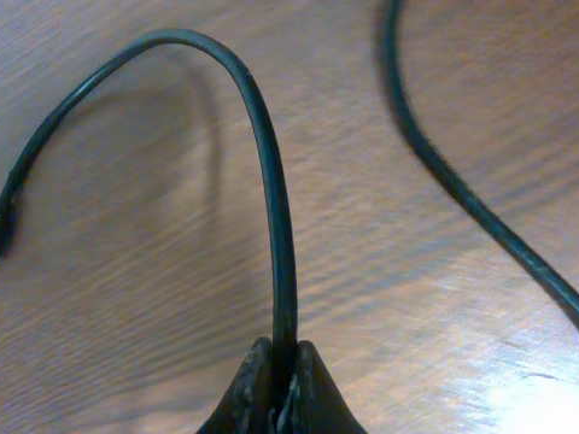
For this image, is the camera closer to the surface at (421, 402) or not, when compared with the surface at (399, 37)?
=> Yes.
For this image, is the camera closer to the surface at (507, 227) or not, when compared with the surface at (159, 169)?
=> Yes.
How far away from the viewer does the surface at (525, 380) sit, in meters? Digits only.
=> 0.136
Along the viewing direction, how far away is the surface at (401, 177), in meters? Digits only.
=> 0.157
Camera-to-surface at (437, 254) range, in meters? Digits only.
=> 0.149
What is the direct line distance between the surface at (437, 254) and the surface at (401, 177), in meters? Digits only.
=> 0.033
